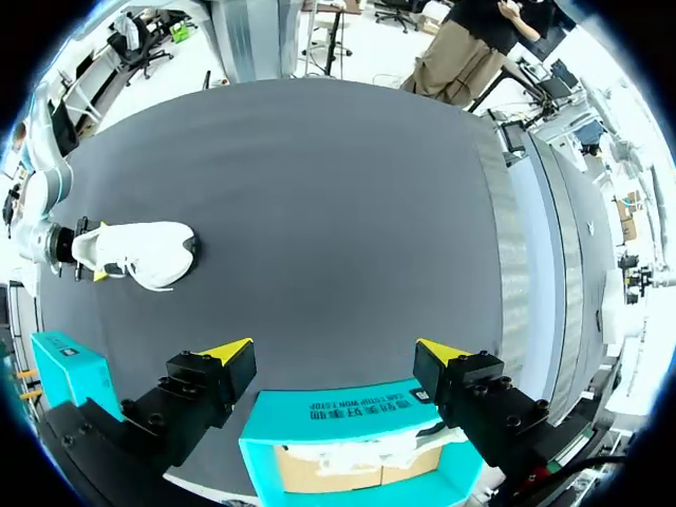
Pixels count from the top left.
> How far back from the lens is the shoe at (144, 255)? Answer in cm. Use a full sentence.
The range from the camera to the shoe at (144, 255) is 24.3 centimetres.
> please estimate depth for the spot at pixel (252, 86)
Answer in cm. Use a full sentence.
Seen from the camera, the spot at pixel (252, 86) lies at a depth of 38.9 centimetres.
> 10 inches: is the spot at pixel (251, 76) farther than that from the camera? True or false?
True
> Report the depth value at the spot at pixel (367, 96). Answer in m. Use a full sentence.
The estimated depth of the spot at pixel (367, 96) from the camera is 0.418 metres.
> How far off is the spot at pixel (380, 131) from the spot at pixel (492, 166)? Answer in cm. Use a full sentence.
The distance from the spot at pixel (492, 166) to the spot at pixel (380, 131) is 32.0 centimetres.
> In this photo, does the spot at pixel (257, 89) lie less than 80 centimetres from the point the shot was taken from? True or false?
True
